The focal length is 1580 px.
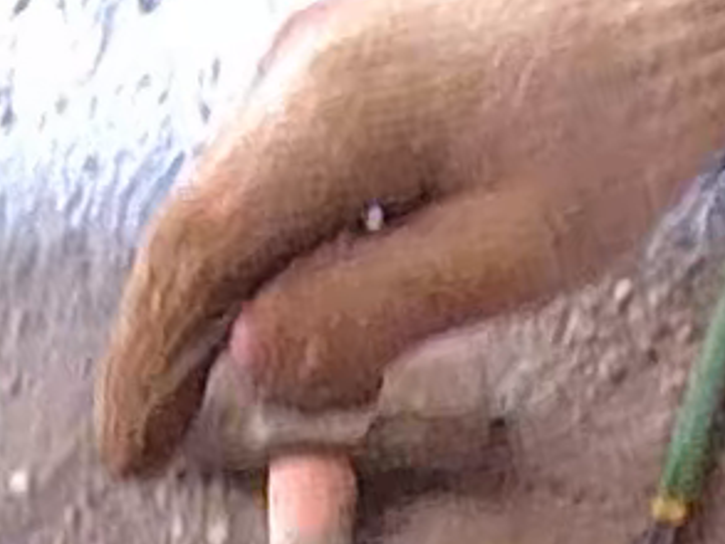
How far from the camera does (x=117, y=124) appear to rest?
638 mm

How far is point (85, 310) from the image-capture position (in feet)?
1.968

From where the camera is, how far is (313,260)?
315mm

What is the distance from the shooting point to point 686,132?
0.340 m

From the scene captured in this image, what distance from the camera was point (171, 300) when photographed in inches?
12.24

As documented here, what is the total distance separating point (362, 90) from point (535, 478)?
0.957 feet

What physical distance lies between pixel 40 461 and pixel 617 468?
8.27 inches

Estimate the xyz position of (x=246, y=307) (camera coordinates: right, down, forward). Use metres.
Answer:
(-0.023, 0.007, 0.312)

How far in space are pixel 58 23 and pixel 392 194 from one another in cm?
37.1

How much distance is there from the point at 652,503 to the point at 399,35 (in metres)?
0.289

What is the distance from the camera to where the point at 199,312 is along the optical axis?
0.313 meters

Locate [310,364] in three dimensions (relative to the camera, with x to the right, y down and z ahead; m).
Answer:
(-0.010, 0.018, 0.314)

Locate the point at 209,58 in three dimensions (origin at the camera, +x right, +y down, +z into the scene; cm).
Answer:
(-6.1, -8.6, 64.8)

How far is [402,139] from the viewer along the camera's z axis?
1.044 ft

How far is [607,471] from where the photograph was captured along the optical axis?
0.581m

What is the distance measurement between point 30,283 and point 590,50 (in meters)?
0.327

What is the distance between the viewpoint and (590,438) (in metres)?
0.589
